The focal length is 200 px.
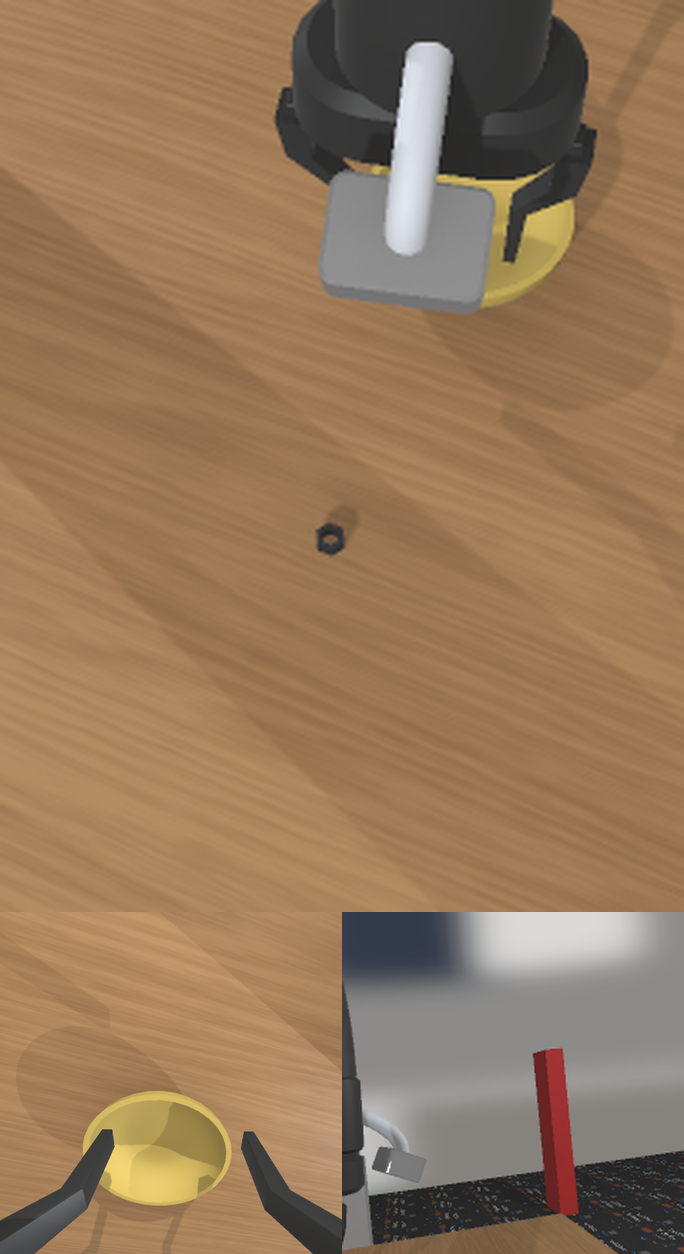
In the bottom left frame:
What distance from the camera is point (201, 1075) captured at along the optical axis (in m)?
0.117

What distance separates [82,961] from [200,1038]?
0.213 feet

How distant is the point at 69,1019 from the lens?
0.349 feet

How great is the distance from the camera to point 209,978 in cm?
9.5

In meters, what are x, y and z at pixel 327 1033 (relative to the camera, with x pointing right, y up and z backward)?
(0.084, 0.027, -0.103)

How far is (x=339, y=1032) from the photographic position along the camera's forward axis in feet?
0.335

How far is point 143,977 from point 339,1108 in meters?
0.140

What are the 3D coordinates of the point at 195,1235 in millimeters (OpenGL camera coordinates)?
(24, -142, -186)

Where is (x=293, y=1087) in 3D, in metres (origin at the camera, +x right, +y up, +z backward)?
(0.075, -0.003, -0.117)

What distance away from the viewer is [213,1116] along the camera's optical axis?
0.331ft

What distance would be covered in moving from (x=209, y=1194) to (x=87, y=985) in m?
0.165

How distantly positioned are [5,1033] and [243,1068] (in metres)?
0.128

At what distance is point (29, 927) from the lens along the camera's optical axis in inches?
3.56

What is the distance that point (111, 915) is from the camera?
0.087 metres

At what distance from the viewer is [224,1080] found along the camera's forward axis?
11.7 centimetres

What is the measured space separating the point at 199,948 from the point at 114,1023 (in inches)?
2.10

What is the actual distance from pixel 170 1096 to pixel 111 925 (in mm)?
78

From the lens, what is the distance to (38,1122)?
0.444ft
